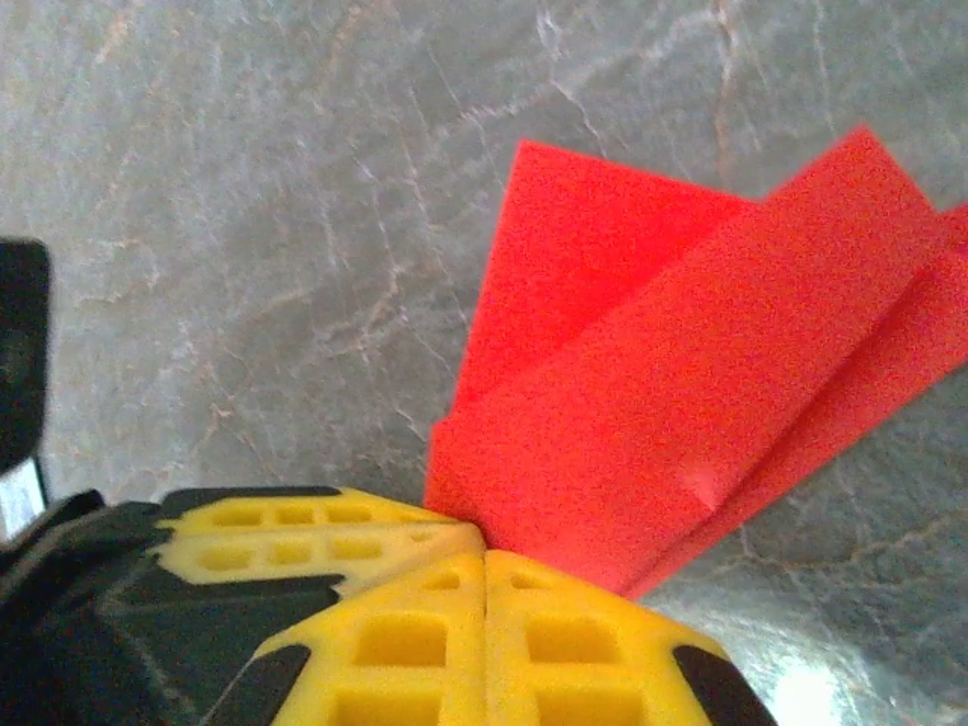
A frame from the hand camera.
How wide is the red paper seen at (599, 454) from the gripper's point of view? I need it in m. 0.034 m
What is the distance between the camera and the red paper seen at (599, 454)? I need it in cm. 10.9 cm
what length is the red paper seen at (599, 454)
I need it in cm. 9.5 cm
